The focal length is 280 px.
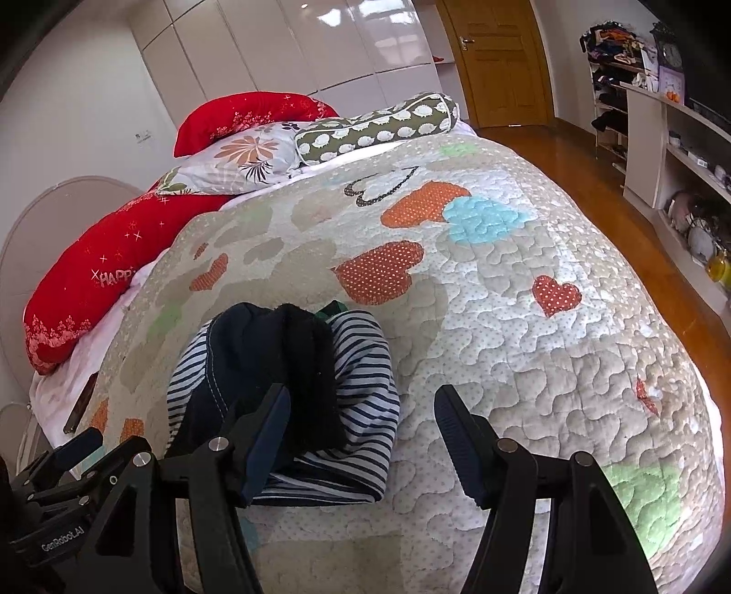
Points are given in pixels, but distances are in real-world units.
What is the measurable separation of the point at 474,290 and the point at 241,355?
0.598ft

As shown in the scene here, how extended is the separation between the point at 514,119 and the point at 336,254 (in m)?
2.894

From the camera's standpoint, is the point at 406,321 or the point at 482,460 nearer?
the point at 482,460

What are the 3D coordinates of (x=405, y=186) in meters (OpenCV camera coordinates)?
(0.064, -0.187, 0.374)

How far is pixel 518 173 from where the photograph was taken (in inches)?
12.50

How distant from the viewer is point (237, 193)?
679 millimetres

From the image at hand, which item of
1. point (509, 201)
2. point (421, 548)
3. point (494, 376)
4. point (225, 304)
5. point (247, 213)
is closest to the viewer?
point (421, 548)

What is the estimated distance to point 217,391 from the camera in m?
0.164

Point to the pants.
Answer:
(292, 388)

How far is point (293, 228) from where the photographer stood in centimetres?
40.5

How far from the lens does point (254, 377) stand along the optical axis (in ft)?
0.509

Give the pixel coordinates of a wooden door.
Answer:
(497, 59)

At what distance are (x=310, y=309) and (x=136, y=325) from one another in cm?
41.4

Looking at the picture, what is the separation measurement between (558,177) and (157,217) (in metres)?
2.028

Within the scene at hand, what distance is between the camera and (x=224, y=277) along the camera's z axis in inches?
15.18

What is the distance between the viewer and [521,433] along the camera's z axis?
0.135m

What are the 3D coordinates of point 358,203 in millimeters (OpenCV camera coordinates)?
(-4, -165, 392)

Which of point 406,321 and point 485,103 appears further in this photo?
point 485,103

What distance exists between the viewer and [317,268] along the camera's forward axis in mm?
311
